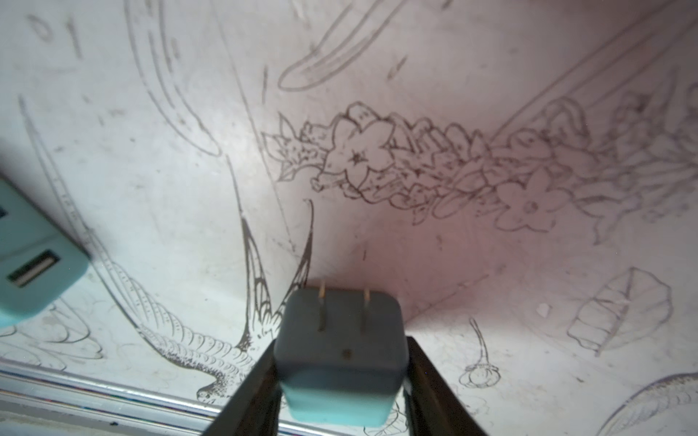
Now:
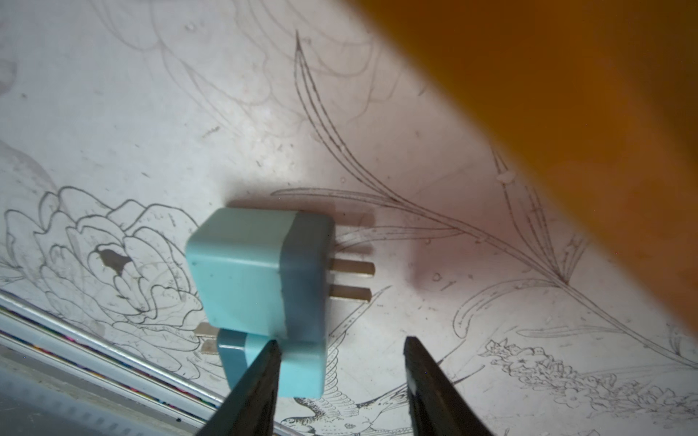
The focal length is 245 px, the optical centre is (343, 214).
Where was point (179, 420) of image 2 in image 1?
[115, 424]
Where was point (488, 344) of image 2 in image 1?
[267, 146]
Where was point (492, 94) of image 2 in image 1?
out of view
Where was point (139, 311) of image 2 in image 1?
out of view
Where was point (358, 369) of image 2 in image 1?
[174, 287]
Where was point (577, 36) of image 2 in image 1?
out of view
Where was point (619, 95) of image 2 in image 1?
out of view
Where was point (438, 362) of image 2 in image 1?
[244, 225]
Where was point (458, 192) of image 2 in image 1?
out of view
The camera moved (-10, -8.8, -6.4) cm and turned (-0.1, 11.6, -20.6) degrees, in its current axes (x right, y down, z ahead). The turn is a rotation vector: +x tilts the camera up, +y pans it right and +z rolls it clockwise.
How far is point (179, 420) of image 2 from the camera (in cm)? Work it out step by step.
In image 1: (115, 424)
Lens distortion: small, but non-square pixels can throw off triangulation
Depth ≈ 19.9 cm
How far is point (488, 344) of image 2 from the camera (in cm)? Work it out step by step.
In image 1: (267, 146)
Lens distortion: small, but non-square pixels can throw off triangulation
Depth ≈ 12.6 cm
